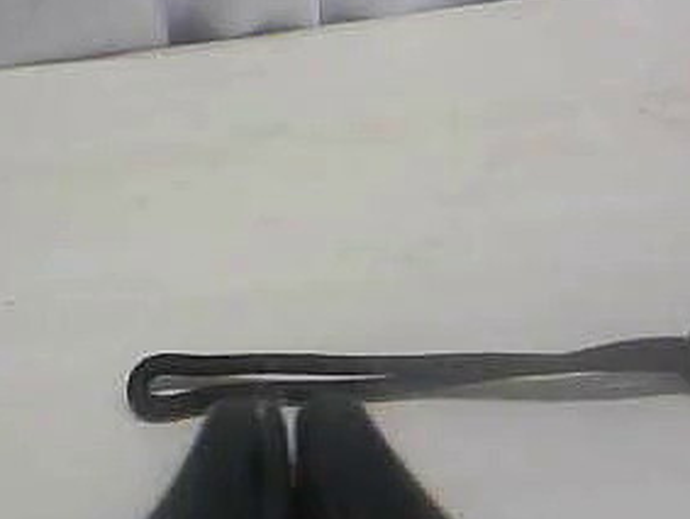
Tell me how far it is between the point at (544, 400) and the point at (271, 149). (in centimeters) 20.8 centimetres
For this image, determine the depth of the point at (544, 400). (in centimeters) 40.6 centimetres
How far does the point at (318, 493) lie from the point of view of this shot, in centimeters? 9.6 centimetres
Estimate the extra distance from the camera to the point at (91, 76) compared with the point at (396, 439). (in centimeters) 24.8 centimetres
